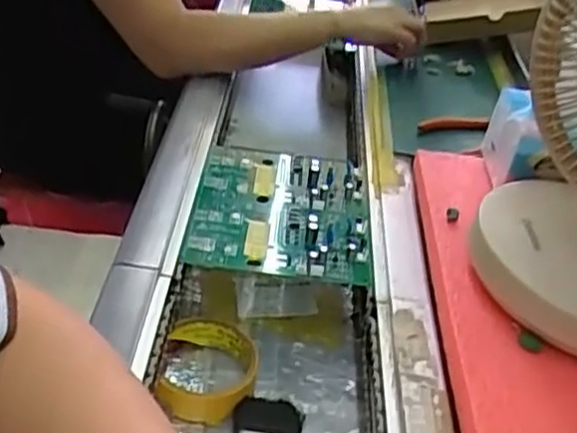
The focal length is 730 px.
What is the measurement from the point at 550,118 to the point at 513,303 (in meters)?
0.132

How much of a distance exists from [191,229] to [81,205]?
403 mm

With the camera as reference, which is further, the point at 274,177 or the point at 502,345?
the point at 274,177

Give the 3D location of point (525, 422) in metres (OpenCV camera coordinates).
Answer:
(0.142, 0.123, 0.440)

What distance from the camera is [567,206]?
54.8 centimetres

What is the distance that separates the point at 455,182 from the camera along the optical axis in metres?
0.658

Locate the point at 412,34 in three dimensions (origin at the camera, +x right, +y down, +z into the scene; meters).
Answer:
(0.141, -0.208, 0.838)

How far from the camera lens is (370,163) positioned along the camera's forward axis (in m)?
0.736

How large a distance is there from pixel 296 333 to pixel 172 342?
4.34 inches

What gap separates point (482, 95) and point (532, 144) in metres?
0.424

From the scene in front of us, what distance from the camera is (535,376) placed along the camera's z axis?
1.562 ft

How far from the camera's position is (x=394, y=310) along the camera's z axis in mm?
561

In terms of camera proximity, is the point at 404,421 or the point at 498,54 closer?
the point at 404,421

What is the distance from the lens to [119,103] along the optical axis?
83.9 centimetres

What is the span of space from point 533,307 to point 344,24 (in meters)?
0.444

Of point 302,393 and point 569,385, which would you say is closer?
point 569,385

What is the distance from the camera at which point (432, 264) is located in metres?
0.585

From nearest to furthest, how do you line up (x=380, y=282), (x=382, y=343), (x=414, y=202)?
(x=382, y=343) < (x=380, y=282) < (x=414, y=202)

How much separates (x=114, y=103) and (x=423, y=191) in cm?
39.5

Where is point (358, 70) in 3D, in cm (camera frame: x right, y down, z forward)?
(9.7, -20.3, 101.6)

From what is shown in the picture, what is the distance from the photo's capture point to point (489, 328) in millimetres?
510

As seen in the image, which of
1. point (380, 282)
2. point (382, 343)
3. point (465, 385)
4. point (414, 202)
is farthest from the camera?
point (414, 202)

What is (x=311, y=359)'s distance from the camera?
62.7 centimetres
